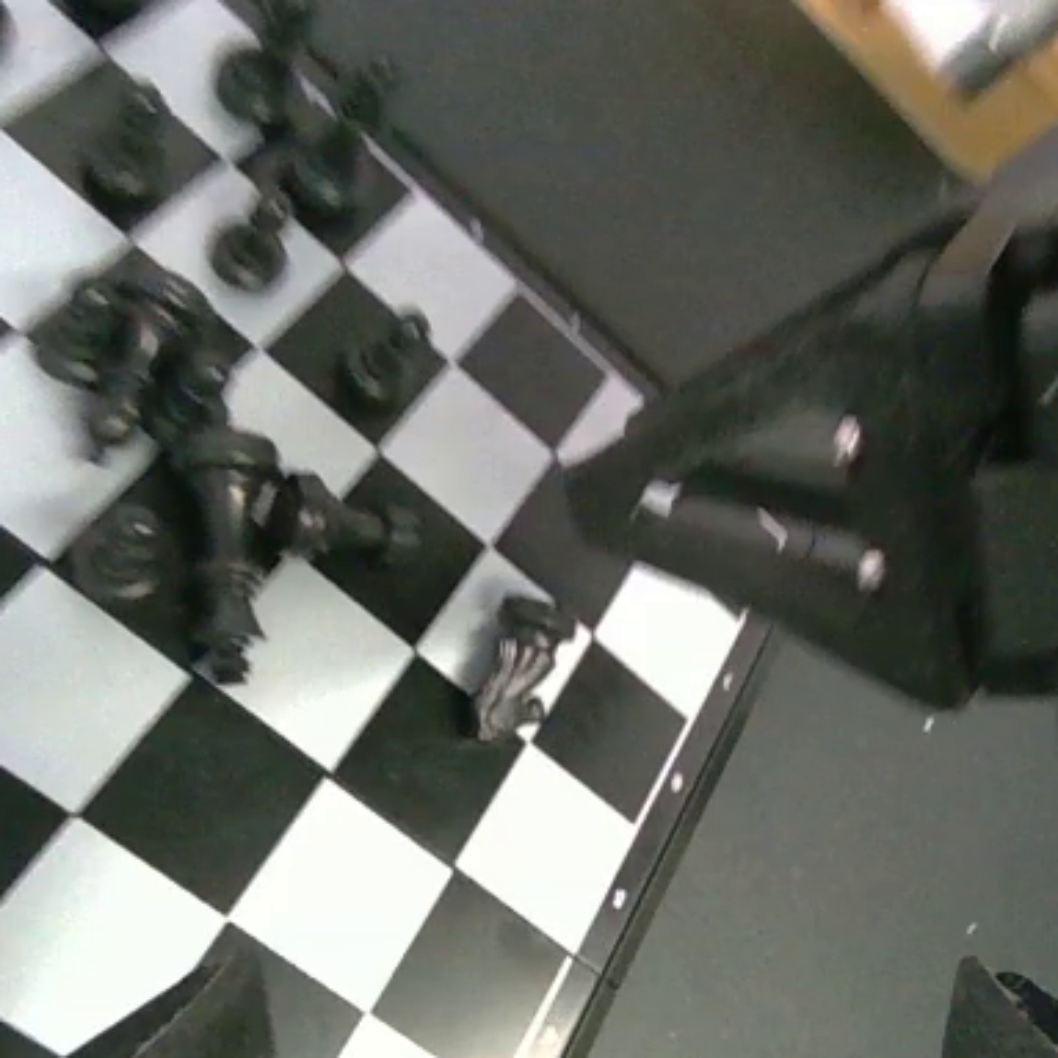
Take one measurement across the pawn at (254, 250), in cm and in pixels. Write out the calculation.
Physical size ≈ 1.9 cm
Opposite edges: (225, 279), (288, 217)
Size in pixels = √((288 - 225)² + (279 - 217)²) = 88 px
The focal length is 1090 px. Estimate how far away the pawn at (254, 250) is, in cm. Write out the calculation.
Distance = focal length × physical size / size in pixels = 1090 × 1.9 / 88 = 23.5 cm
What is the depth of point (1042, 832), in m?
0.34
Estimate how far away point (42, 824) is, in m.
0.18
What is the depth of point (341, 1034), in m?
0.20
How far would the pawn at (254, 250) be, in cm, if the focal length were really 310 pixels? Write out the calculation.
Distance = focal length × physical size / size in pixels = 310 × 1.9 / 88 = 6.7 cm
